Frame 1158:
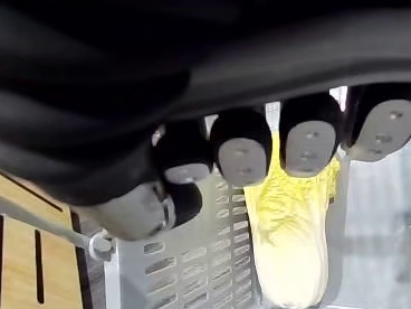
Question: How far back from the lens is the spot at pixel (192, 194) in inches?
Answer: approximately 4.2 inches

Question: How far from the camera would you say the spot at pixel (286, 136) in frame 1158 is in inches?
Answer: approximately 3.4 inches

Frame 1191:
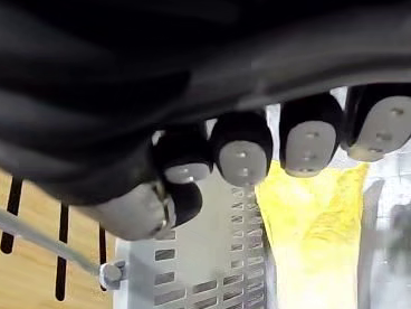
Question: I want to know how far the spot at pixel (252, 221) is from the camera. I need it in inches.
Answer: approximately 12.7 inches

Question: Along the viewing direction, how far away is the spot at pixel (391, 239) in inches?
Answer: approximately 11.1 inches

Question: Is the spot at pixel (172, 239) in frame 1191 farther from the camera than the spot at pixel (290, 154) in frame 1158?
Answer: yes

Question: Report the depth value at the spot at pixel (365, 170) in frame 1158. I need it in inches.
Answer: approximately 12.5 inches

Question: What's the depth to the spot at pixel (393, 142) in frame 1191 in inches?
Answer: approximately 3.5 inches

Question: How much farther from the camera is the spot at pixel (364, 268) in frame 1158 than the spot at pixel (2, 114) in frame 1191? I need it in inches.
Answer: 9.9 inches

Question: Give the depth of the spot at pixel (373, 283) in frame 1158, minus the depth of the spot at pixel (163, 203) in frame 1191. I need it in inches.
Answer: 8.1 inches

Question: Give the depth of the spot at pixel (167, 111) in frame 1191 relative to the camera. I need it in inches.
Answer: approximately 2.6 inches

